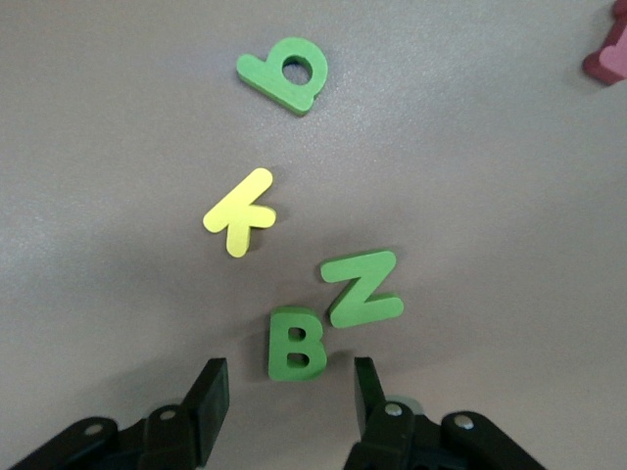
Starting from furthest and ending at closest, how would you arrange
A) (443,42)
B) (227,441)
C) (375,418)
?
(227,441) > (443,42) > (375,418)

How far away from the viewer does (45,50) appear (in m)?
0.143

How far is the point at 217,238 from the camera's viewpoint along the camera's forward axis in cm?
15.8

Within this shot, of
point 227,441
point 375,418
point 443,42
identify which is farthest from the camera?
point 227,441

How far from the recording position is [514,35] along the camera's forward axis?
151 mm

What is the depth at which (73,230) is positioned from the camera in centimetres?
15.4

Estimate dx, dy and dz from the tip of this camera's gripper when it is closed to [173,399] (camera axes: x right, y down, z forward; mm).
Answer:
(-52, 13, 4)

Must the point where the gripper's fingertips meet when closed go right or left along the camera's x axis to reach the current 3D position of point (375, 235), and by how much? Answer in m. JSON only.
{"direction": "right", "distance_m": 0.036}

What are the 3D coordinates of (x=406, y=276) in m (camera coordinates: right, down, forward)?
(0.039, 0.017, 0.165)

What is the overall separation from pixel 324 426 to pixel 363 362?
50 mm

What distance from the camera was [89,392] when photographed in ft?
0.541

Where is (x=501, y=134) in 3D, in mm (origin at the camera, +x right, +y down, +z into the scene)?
(77, -43, 157)

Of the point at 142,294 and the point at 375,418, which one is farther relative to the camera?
the point at 142,294

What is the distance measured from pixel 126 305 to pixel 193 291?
0.029m

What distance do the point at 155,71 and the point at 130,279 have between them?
84 mm

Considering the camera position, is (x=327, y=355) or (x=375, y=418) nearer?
(x=375, y=418)

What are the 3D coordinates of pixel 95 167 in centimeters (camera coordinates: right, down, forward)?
(-8.8, -2.8, 15.0)

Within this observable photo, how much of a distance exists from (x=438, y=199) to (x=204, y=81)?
0.106m

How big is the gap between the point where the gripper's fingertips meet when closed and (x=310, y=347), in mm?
16

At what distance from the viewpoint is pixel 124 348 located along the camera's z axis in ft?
0.534

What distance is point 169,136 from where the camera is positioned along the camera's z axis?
15.0 centimetres

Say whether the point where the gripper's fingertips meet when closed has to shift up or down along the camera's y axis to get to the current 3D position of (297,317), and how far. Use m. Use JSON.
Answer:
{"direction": "up", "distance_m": 0.026}

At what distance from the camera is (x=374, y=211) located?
16.0 centimetres

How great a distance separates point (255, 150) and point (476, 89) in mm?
94

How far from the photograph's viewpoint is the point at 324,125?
153 millimetres
